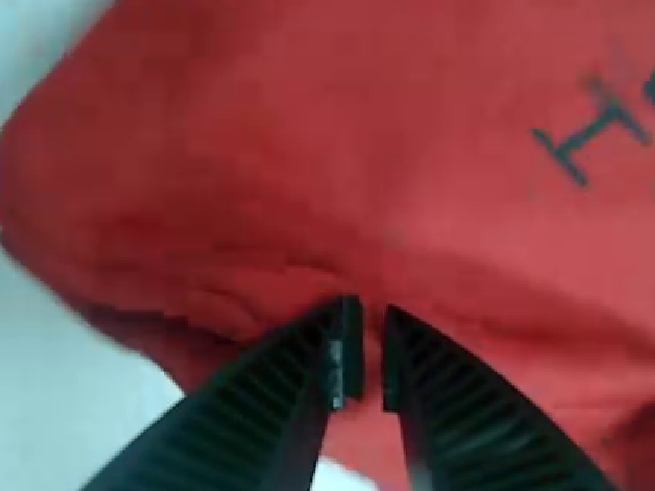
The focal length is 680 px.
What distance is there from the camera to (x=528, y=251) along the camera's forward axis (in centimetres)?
13.9

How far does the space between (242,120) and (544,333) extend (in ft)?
0.259

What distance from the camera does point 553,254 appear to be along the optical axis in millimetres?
139

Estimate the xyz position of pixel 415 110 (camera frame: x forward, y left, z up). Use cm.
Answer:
(13.3, -1.7, 2.7)

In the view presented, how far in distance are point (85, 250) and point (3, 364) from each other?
5.4 centimetres

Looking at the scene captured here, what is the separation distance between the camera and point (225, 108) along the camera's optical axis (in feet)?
0.447

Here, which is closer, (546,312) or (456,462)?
(456,462)

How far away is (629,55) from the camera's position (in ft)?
0.410

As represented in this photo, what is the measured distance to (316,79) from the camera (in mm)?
134

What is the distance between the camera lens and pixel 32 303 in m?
0.176

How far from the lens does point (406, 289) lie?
0.480ft

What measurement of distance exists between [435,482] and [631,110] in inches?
3.29

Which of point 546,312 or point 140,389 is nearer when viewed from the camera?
point 546,312

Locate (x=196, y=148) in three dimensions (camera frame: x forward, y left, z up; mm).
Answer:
(140, 26, 19)

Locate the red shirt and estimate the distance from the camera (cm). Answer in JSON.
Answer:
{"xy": [400, 120], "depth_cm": 13.4}

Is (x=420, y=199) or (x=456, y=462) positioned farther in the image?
(x=420, y=199)

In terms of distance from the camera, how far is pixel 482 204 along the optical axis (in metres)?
0.137

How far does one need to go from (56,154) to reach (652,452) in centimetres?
14.4
